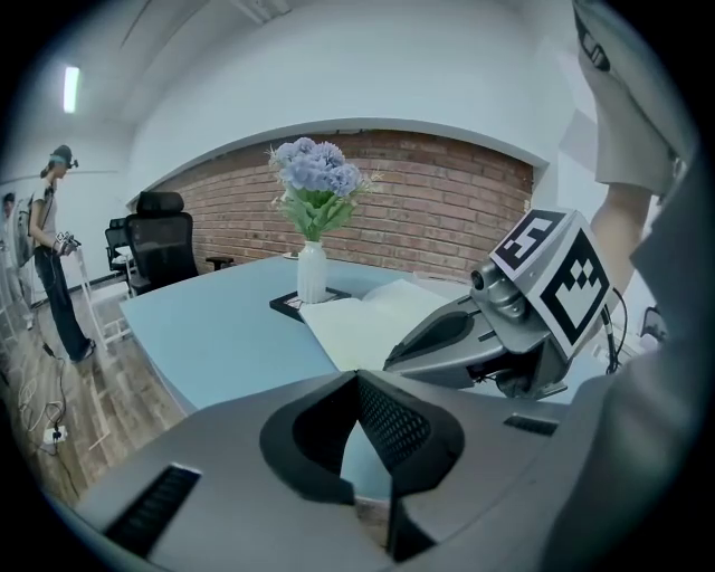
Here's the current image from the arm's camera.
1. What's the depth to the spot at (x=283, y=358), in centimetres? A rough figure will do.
20
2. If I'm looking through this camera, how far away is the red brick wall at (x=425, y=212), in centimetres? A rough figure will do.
71
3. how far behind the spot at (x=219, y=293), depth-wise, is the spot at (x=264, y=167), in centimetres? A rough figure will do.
46
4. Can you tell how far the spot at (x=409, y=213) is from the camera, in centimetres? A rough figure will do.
72
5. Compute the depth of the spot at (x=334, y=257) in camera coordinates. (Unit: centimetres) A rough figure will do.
86
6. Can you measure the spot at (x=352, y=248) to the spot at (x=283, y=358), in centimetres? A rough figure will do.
69
